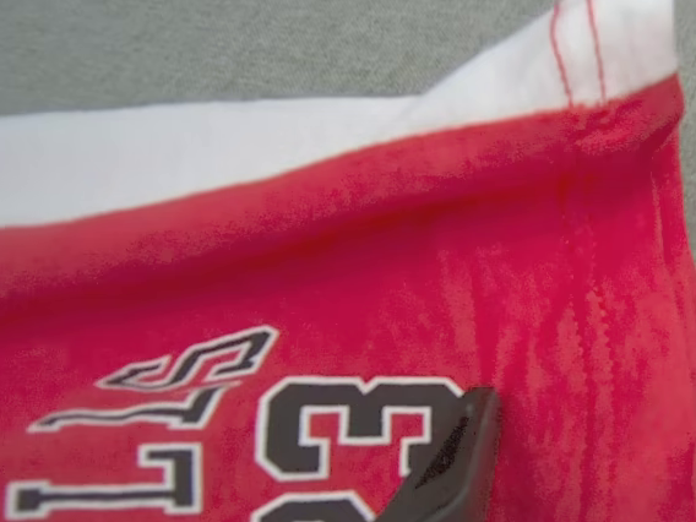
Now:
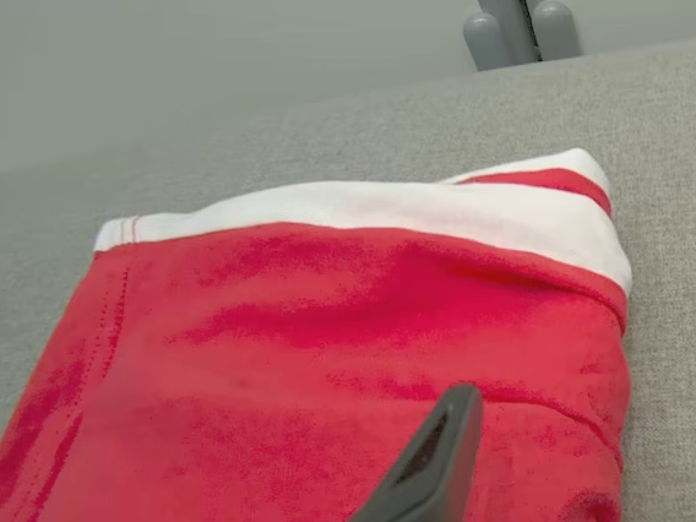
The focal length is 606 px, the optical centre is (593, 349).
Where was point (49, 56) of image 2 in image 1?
out of view
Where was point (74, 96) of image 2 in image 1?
out of view
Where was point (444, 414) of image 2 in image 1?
on the gripper
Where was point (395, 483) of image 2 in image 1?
on the gripper
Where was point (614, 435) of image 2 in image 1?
moved
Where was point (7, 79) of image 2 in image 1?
out of view
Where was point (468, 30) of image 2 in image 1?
out of view
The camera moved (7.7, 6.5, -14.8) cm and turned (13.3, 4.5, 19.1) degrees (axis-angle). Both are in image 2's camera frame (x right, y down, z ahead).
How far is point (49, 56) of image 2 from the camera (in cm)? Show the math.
Same point in image 1: out of view, so can't triangulate
Estimated depth ≈ 65.4 cm
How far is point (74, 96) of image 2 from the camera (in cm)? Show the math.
Same point in image 1: out of view, so can't triangulate
Estimated depth ≈ 69.9 cm
